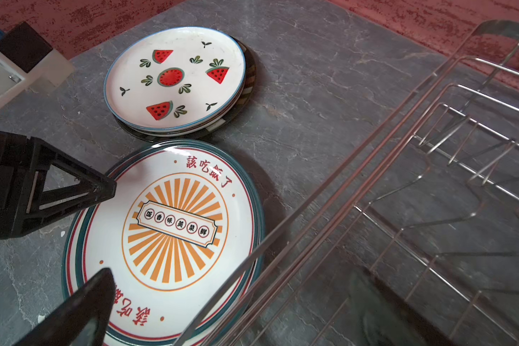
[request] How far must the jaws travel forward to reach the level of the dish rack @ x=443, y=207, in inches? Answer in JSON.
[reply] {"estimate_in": 5.1}
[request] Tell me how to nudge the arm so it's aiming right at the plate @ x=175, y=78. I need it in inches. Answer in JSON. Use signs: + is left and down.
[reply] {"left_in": 2.9, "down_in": -0.4}
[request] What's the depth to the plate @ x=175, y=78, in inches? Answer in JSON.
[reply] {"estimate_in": 14.1}
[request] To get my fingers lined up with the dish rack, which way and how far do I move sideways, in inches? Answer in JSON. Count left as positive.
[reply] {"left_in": -8.9}
